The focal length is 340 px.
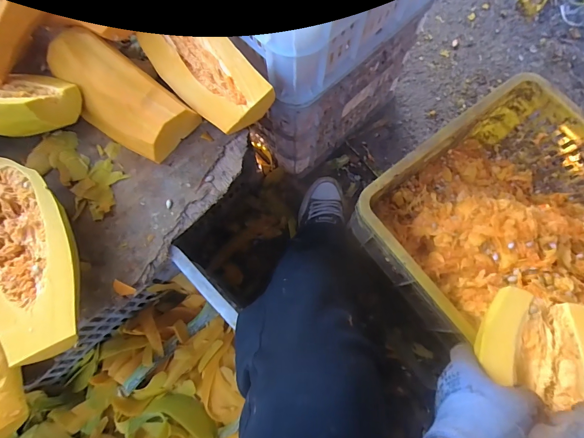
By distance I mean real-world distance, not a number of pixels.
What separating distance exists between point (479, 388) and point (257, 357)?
0.205 m

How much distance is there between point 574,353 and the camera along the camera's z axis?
0.358 metres

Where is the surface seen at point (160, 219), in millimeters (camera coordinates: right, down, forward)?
(-167, 0, 432)

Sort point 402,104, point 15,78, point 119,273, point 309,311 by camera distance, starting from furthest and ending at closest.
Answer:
point 402,104
point 15,78
point 119,273
point 309,311

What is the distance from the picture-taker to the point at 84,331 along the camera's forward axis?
0.453 metres

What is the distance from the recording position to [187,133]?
0.460 metres

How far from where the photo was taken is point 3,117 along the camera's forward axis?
404 millimetres

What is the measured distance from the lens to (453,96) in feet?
2.716

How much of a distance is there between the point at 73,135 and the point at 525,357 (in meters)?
0.615

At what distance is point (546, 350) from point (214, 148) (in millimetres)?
442

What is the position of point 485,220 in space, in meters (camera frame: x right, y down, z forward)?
(0.263, 0.002, 0.476)

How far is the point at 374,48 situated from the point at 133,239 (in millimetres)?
444

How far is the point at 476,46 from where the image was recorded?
867mm

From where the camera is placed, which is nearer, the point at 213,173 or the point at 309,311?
the point at 309,311

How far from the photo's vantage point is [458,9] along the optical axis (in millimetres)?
895

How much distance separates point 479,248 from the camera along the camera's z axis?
47.3 cm

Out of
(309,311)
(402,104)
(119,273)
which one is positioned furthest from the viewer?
(402,104)

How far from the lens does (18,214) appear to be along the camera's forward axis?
399mm

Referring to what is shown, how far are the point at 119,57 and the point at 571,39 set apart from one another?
1025 mm

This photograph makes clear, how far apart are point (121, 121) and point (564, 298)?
59.8 centimetres

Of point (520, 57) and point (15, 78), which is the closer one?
point (15, 78)

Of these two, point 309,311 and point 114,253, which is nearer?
point 309,311

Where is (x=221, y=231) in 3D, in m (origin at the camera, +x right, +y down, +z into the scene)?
(-0.151, 0.026, 0.728)
